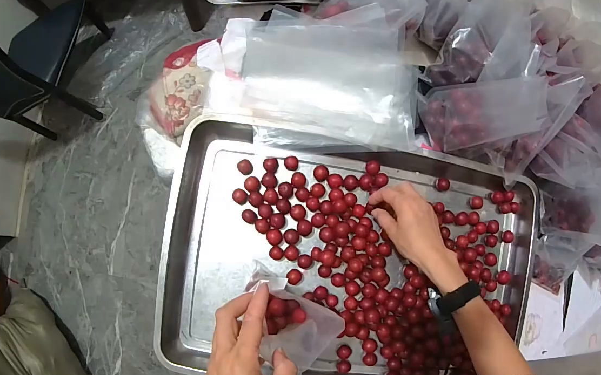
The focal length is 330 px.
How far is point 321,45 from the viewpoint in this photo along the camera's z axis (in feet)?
1.533

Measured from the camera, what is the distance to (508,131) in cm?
41.9

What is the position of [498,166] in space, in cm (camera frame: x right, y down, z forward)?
(31.0, -4.3, 46.2)

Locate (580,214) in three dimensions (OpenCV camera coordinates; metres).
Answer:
(0.413, 0.023, 0.365)

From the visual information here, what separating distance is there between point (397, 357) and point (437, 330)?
0.076 m

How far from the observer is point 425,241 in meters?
0.386

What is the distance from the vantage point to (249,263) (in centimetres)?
49.3

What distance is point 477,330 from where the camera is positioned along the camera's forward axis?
12.87 inches

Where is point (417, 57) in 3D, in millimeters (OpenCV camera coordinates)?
(206, -246, 555)

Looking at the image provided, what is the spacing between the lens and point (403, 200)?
41.5cm

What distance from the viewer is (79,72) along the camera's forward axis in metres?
1.401

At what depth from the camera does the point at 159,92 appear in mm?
823

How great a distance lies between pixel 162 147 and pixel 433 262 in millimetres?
753

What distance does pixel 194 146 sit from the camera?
49.4cm

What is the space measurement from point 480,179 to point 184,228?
497 mm

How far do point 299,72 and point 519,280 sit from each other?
506 mm

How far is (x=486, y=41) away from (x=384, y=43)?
0.167 meters
